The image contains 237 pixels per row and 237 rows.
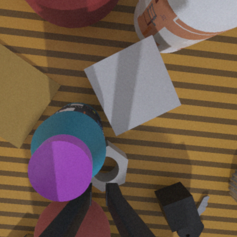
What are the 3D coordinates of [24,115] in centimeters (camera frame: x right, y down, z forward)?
(-8.8, -0.3, 19.4)

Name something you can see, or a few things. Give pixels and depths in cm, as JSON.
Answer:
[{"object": "tile", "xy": [5, 93], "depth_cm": 18.9}, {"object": "key", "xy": [196, 228], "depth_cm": 23.1}, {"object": "bottle", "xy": [67, 152], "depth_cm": 9.6}, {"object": "ball", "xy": [87, 236], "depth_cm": 15.9}, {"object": "block", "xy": [133, 85], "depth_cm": 14.5}, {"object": "cube", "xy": [177, 206], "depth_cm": 19.7}]

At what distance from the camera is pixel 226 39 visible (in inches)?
8.13

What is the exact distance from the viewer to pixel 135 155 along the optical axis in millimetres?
215

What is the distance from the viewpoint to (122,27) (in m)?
0.19

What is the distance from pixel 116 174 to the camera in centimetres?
19.8

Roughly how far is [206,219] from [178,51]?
175 millimetres

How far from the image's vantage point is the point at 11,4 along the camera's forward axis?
0.18 metres

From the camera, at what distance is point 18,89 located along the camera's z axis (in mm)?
189

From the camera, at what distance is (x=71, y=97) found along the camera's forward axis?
19.9cm

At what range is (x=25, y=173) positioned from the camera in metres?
0.20

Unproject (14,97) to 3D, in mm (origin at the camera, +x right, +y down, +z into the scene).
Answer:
(-96, -19, 190)
